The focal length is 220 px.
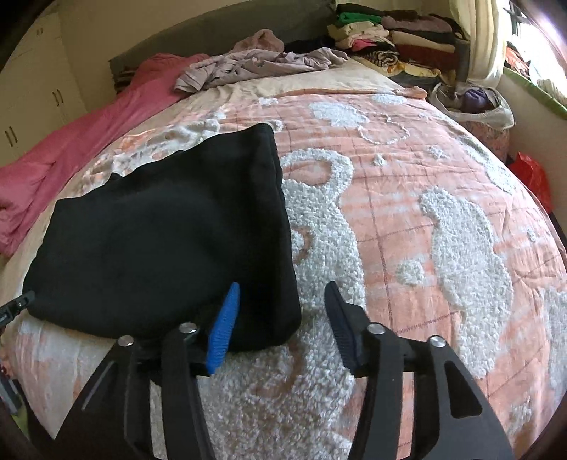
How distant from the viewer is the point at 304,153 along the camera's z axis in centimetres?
24.6

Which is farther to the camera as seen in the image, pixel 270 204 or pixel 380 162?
pixel 380 162

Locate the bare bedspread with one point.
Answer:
[425, 212]

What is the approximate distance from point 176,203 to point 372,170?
19.7 centimetres

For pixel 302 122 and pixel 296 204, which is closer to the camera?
pixel 296 204

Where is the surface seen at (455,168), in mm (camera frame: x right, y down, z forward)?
(215, -80, 197)

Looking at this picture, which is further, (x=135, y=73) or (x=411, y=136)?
(x=135, y=73)

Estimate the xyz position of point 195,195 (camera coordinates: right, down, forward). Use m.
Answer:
(-0.077, -0.033, 0.181)

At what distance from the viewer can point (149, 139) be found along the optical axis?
39.9cm

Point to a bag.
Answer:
[475,103]

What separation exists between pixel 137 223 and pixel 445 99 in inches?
55.25

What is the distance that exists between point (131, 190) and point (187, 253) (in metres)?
0.165

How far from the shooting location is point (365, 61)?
95.5 centimetres

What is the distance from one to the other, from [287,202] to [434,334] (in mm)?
159

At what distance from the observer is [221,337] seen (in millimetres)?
77

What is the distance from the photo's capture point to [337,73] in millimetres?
581

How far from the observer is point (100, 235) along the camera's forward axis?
0.161 meters

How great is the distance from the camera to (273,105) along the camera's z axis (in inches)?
15.68

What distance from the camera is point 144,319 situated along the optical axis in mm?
115
